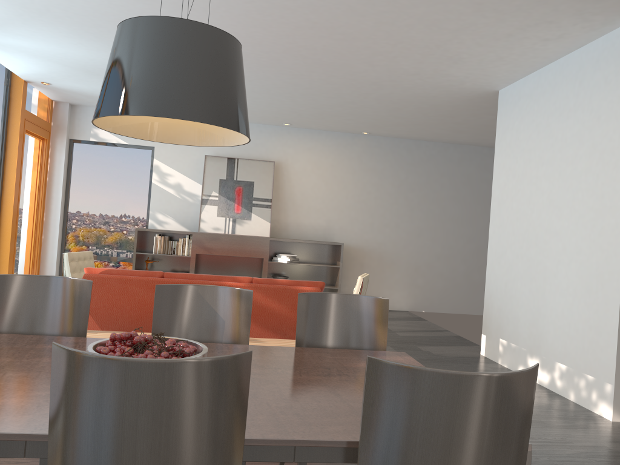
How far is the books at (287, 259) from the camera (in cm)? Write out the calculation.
Edges: (272, 259), (299, 260)
Actual size ≈ 45.4 cm
Apparent size = √((299 − 272)² + (260 − 259)²) = 27 px
Focal length ≈ 540 px
Depth = focal length × actual size ÷ apparent size = 540 × 45.4 ÷ 27 = 908.0 cm
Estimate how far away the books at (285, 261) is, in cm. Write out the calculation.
Edges: (271, 261), (299, 261)
Actual size ≈ 46.7 cm
Apparent size = 299 − 271 = 28 px
Depth = focal length × actual size ÷ apparent size = 540 × 46.7 ÷ 28 = 900.6 cm
